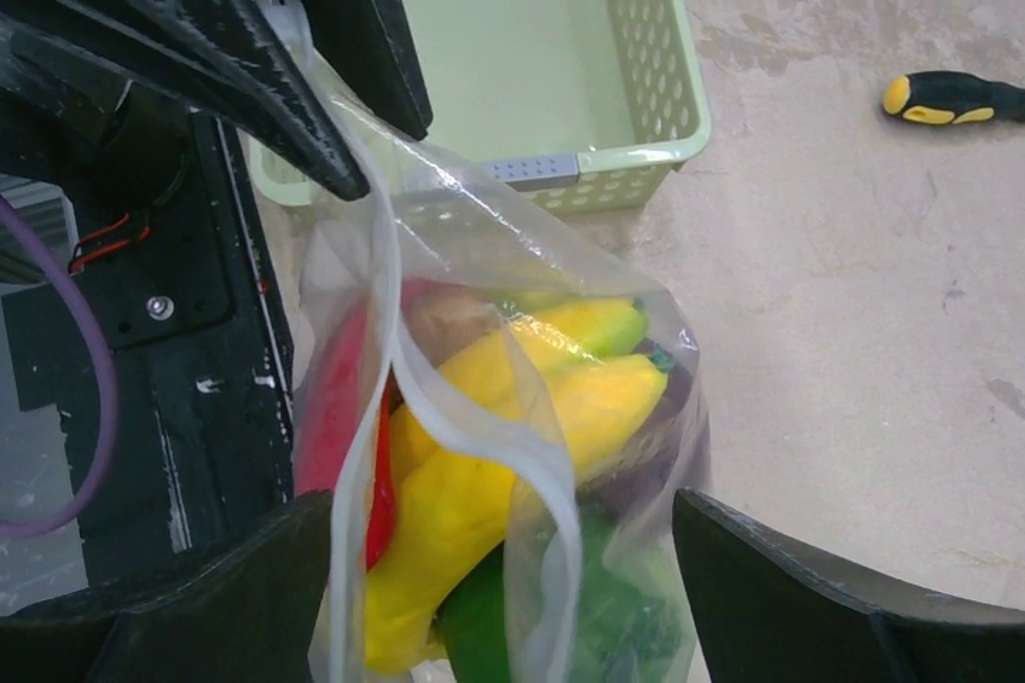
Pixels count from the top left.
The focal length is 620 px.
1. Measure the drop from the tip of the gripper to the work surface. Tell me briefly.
The fingertips are 18.0 cm off the work surface.
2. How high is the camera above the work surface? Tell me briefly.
The lens's height over the work surface is 33.1 cm.
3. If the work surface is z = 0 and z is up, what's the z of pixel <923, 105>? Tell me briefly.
Measured up from the work surface, pixel <923, 105> is at 2.3 cm.
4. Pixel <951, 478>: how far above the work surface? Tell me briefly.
Pixel <951, 478> is 0.0 cm above the work surface.
